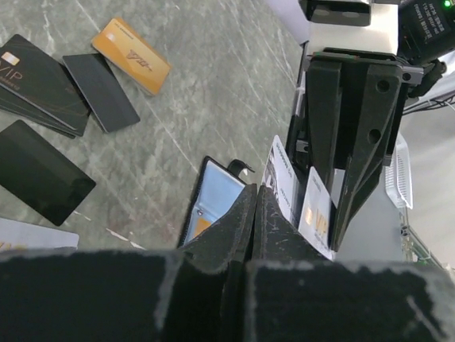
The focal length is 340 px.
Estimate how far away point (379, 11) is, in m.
0.214
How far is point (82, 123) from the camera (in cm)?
33.3
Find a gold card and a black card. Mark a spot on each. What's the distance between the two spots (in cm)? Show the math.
Gold card: pixel (121, 45), depth ≈ 39.5 cm
Black card: pixel (18, 159), depth ≈ 28.4 cm
Gap in the image plane ≈ 13.5 cm
Depth gap = 39.5 − 28.4 = 11.1 cm
Distance = √(gap in the image plane² + depth gap²) = √(13.5² + 11.1²) = 17.5 cm
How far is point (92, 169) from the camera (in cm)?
33.1
